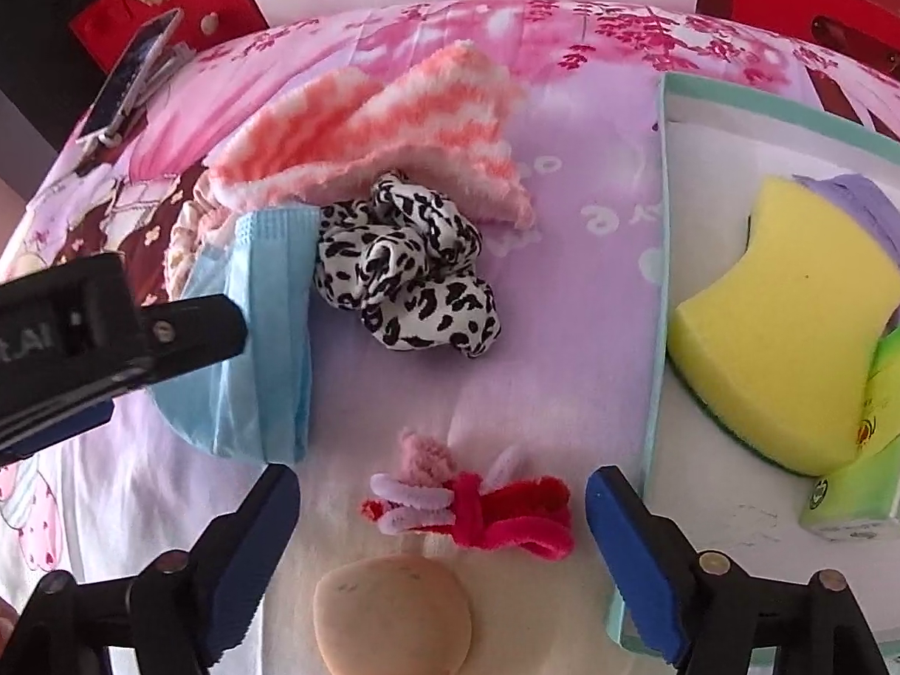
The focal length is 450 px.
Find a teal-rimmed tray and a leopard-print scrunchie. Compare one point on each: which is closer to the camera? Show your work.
Teal-rimmed tray: at (716, 199), depth ≈ 16.6 cm
Leopard-print scrunchie: at (408, 278), depth ≈ 13.5 cm
Depths: 13.5 < 16.6
Answer: leopard-print scrunchie
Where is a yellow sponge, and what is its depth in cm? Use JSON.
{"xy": [784, 328], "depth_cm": 10.9}
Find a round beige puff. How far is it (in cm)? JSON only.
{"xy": [393, 624], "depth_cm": 11.4}
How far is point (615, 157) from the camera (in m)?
0.19
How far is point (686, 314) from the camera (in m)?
0.12
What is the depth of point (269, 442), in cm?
14.6
